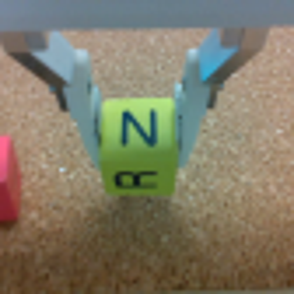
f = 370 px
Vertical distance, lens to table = 18.3 cm
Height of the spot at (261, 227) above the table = 0.0 cm
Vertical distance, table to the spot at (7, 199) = 2.2 cm
